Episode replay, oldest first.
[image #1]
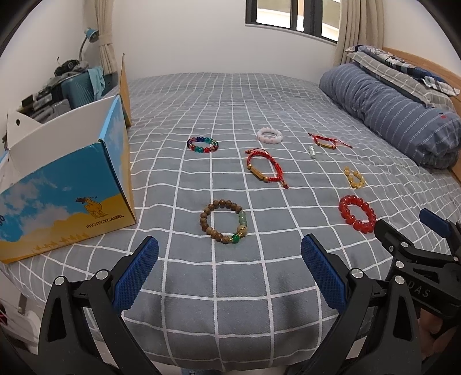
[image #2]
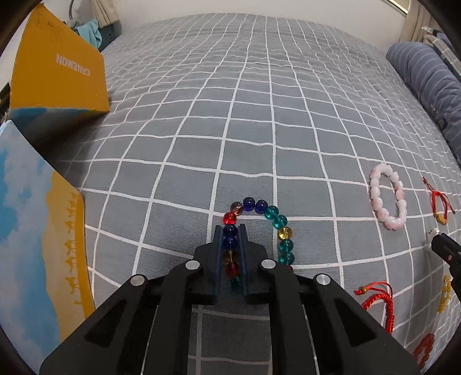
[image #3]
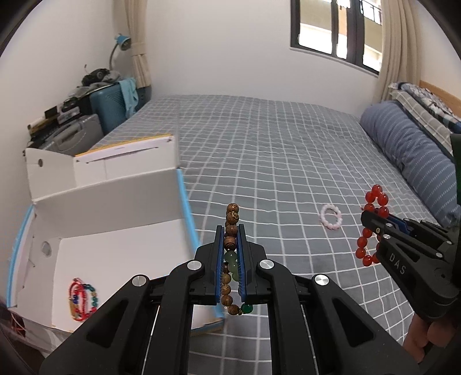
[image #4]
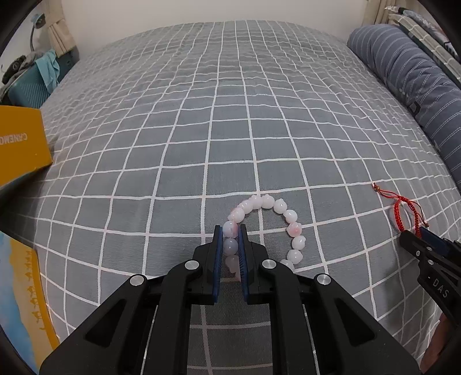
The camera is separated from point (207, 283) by 6.7 cm.
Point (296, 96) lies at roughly 26.6 cm from the camera.
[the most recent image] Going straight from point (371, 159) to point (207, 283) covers 25.4 cm.
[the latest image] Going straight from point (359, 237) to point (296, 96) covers 24.9 cm.
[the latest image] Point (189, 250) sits 13.3 cm from the camera.
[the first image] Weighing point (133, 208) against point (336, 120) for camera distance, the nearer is point (133, 208).
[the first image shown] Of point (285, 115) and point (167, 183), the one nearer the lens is point (167, 183).
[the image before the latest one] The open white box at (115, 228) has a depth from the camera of 30.3 cm.
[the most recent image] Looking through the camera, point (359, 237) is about 13.1 cm away.
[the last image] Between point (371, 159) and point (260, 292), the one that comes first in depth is point (260, 292).
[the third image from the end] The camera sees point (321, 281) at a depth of 6.3 cm.
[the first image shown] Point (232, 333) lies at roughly 11.4 cm from the camera.
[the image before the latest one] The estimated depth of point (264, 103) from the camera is 100.1 cm.
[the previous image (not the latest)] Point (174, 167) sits 27.6 cm from the camera.
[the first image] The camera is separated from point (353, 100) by 64.1 cm.
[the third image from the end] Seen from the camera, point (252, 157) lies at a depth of 15.8 cm.
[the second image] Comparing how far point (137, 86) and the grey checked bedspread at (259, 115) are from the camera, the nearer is the grey checked bedspread at (259, 115).
